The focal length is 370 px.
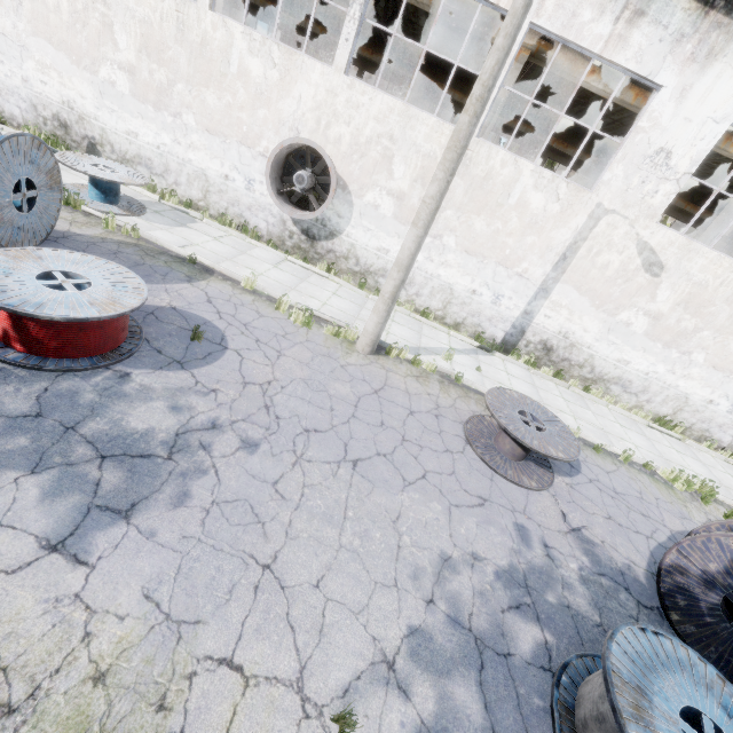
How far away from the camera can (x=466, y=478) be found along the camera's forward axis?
659 cm

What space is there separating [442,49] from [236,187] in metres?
17.5

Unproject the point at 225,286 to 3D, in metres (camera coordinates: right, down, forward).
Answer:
(-3.48, -1.96, 9.01)

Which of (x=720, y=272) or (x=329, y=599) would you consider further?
(x=720, y=272)

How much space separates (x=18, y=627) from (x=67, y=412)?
2.46m

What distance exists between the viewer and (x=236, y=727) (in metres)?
2.94

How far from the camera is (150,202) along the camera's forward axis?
464 inches

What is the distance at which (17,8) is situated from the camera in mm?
10945

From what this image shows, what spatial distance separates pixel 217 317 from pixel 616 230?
37.2 feet

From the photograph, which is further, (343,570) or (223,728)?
(343,570)

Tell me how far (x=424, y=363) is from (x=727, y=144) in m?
12.4

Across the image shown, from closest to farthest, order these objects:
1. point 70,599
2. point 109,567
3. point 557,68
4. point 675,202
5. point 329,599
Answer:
point 70,599 < point 109,567 < point 329,599 < point 557,68 < point 675,202

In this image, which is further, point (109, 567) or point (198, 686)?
point (109, 567)

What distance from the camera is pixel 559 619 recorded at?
4930 millimetres

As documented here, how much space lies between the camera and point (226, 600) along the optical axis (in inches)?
143

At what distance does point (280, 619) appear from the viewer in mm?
3672

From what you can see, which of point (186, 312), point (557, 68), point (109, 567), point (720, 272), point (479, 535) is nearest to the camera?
point (109, 567)

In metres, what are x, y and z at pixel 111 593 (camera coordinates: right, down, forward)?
(-2.31, 2.06, 3.32)

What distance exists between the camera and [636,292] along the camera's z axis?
11.4 m

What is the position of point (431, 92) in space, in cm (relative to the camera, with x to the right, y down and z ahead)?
(438, -1857, 2481)

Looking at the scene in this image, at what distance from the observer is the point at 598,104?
18703mm

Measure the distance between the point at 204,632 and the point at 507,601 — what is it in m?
3.73

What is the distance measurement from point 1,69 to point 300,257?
11092 mm
